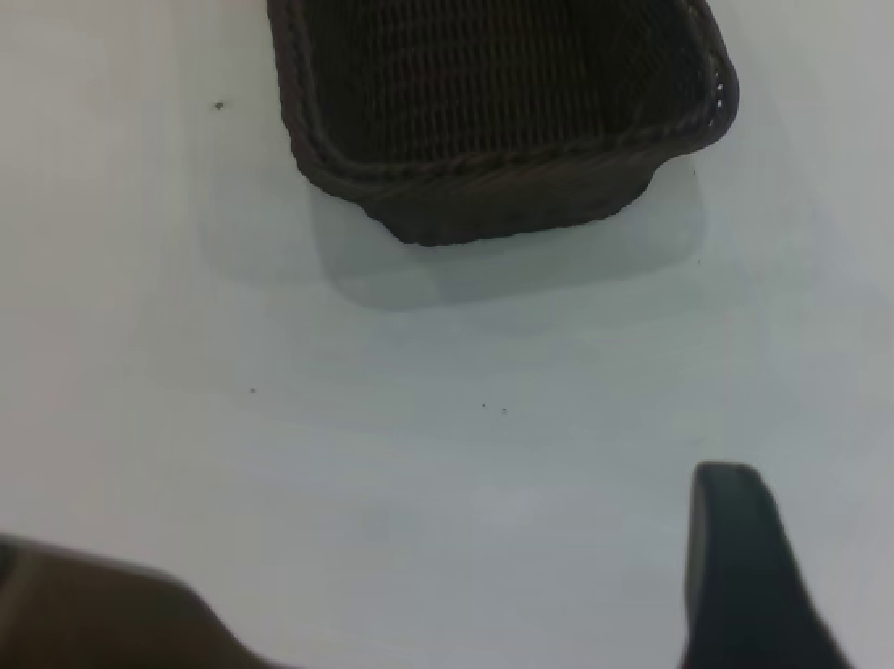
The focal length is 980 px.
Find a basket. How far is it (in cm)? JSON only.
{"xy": [497, 58], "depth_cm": 55.8}
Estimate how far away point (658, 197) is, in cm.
52.3
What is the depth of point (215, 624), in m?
0.403
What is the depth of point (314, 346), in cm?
46.7
